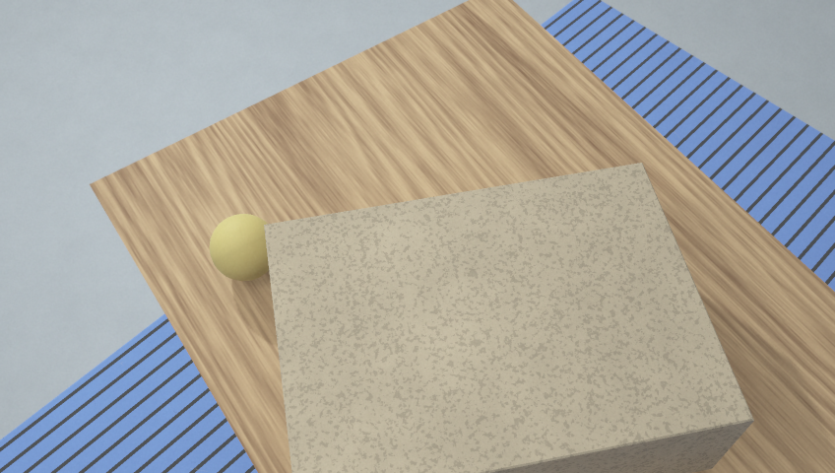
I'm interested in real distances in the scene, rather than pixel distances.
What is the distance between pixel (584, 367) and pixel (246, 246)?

approximately 20.2 cm

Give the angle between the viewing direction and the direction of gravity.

approximately 33 degrees

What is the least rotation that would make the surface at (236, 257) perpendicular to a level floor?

approximately 40 degrees

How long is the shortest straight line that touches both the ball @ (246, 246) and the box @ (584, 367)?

approximately 0.8 cm

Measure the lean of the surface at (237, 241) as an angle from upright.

approximately 66 degrees

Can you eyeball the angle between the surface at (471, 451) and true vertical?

approximately 90 degrees

